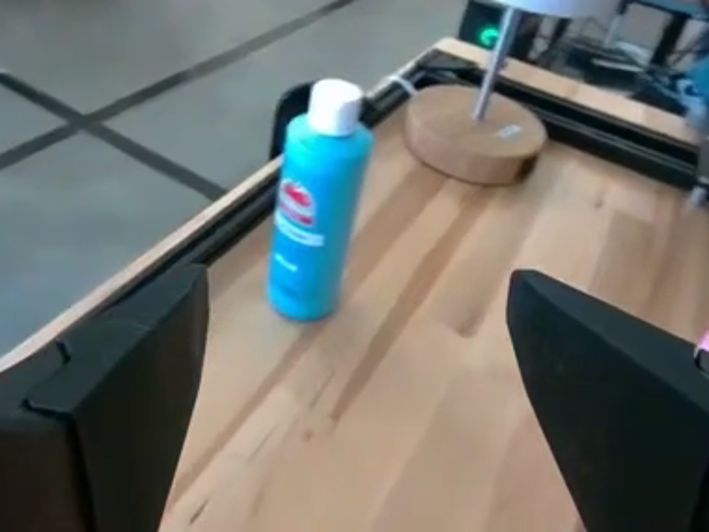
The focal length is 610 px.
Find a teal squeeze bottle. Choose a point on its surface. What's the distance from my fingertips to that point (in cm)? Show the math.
Where the fingertips would meet: pixel (369, 307), depth: about 11.0 cm
Teal squeeze bottle: pixel (329, 139), depth: about 33.5 cm
Ahead = object depth - fingertip depth = 33.5 - 11.0 = 22.5 cm
Right of the fingertips: about -0.1 cm
Down from the fingertips: about -5.3 cm
Distance = sqrt(ahead^2 + right^2 + down^2) = sqrt(22.5^2 + (-0.1)^2 + (-5.3)^2) = 23.1 cm
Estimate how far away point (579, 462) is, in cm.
8.5
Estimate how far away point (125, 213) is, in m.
1.762
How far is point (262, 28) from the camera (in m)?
3.012
